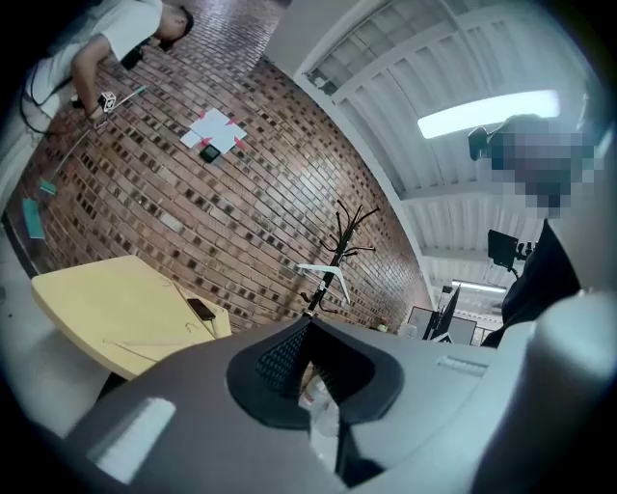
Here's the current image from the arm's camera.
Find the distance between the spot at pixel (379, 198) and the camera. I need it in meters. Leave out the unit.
1.484

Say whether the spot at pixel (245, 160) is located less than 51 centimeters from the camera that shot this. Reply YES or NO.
NO.

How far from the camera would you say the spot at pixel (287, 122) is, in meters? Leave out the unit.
0.864

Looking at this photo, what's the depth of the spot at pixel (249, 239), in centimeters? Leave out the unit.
79.8

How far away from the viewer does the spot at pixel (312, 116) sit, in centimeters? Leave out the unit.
97.2

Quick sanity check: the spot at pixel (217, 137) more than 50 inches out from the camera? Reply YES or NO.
NO.

